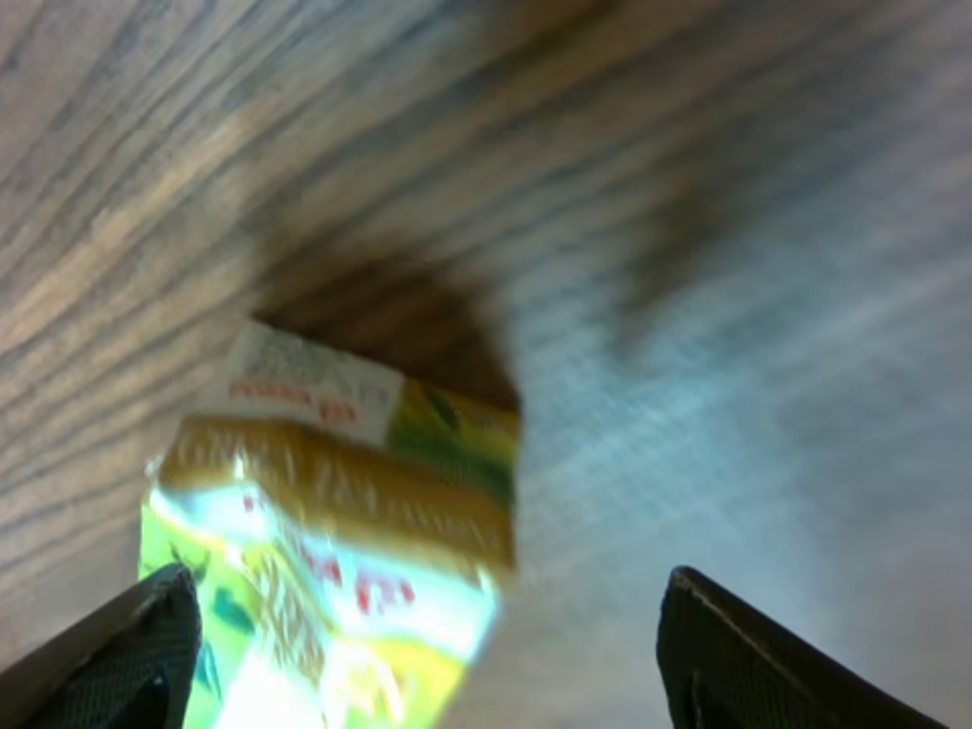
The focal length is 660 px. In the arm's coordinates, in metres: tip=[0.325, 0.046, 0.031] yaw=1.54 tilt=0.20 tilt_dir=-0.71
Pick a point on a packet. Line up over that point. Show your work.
Packet: at (331, 503)
Going straight down, the gripper lands at: (424, 600)
Error right in the picture ≈ -0.014 m
Error up in the picture ≈ 0.013 m
Picture right, in the arm's axes = (cos(yaw), sin(yaw)) = (cos(1.54), sin(1.54)) = (0.031, 1.000)
Picture up, in the arm's axes = (-sin(yaw), cos(yaw)) = (-1.000, 0.031)
Move = error right · picture right + error up · picture up = -0.014 · (0.031, 1.000) + 0.013 · (-1.000, 0.031) = (-0.013, -0.014) m
New position = tip + move = (0.325, 0.046) + (-0.013, -0.014) = (0.312, 0.032) m
Length of the move = √((-0.013)² + (-0.014)²) = 0.019 m
Lined up already (within 0.02 m)? 0.019 < 0.02, so yes
